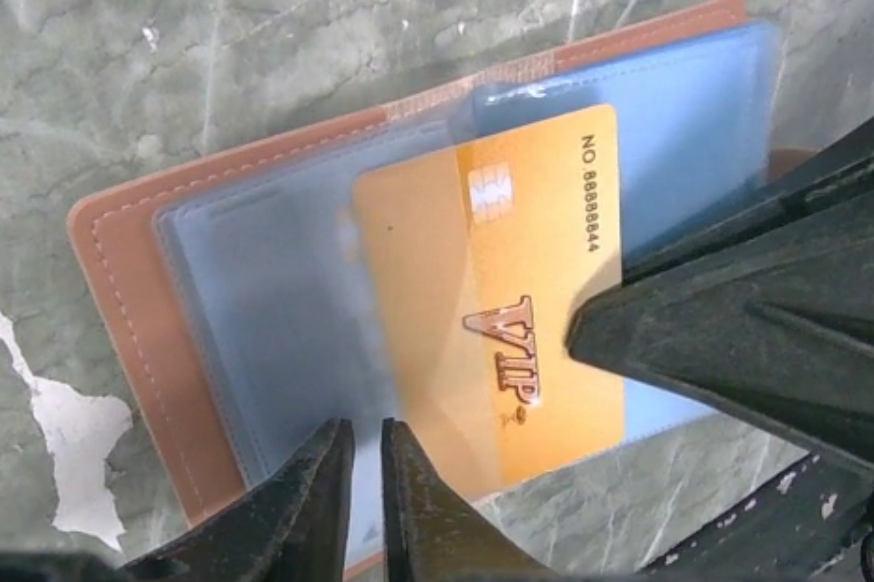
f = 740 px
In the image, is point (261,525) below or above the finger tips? below
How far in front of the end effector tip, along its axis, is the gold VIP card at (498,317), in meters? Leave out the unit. 0.021
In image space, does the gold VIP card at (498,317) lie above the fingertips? yes
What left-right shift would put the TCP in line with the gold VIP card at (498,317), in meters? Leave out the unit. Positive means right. 0.020
